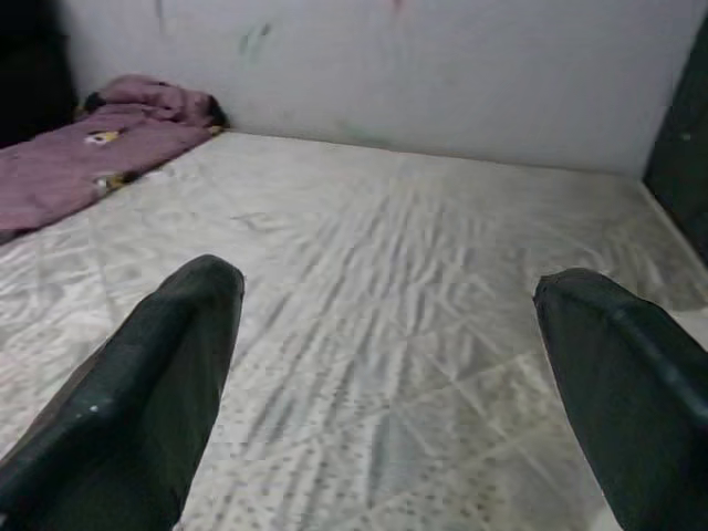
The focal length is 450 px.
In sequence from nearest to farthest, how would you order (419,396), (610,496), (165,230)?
(610,496) → (419,396) → (165,230)

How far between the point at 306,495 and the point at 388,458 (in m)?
0.10

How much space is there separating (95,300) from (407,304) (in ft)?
1.61

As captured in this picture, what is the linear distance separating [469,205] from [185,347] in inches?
39.26

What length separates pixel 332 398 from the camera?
556 millimetres

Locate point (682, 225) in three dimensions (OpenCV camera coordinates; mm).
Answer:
(670, -76, 919)

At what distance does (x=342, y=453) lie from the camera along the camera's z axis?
494mm

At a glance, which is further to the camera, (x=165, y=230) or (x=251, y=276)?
(x=165, y=230)

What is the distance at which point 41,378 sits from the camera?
571mm

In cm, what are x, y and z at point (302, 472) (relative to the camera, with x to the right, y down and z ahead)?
(-5.3, 22.0, 47.2)

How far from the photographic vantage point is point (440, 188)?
3.565 ft

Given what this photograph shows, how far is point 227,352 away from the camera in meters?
0.09

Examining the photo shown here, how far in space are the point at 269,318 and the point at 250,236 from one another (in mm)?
255

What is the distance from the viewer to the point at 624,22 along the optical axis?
101.6 centimetres

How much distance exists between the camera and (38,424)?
0.05 m

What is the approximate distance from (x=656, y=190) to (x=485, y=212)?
1.408 ft

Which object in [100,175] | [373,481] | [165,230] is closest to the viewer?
[373,481]

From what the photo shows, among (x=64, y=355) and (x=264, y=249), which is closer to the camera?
(x=64, y=355)

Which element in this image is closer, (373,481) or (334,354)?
(373,481)

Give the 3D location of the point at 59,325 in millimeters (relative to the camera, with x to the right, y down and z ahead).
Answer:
(-430, 93, 658)

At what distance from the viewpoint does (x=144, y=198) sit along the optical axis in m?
1.02

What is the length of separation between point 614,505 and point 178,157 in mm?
1314

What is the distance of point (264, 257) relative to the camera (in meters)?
0.82
